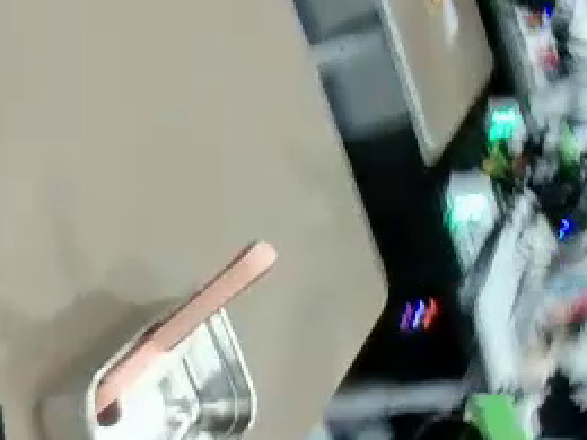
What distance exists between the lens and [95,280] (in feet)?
1.92

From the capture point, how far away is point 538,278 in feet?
8.86

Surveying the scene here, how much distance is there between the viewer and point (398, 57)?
185.7cm

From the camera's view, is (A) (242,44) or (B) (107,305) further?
(A) (242,44)

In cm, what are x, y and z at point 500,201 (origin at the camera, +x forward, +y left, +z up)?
(203.9, -52.5, 4.3)

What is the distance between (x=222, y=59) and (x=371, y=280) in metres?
0.39

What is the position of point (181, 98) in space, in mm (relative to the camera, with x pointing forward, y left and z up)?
(742, 102, 112)

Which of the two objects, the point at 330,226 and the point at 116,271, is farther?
the point at 330,226

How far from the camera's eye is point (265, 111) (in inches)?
35.09

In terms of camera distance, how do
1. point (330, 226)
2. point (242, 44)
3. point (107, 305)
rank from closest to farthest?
point (107, 305), point (242, 44), point (330, 226)

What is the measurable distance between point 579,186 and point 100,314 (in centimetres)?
70.8

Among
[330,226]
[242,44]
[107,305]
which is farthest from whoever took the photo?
[330,226]

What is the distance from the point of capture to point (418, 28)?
2.05 m

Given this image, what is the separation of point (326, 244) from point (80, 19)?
0.44 meters

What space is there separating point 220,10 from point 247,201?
208 mm

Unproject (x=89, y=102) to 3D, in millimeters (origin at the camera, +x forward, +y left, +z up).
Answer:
(618, 158, 91)

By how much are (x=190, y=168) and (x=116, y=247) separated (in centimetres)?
14.5

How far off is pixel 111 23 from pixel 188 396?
0.32m

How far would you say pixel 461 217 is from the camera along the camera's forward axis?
199.2cm

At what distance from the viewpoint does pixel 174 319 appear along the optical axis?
51.7 cm

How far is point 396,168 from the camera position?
76.47 inches

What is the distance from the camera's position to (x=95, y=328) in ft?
1.89
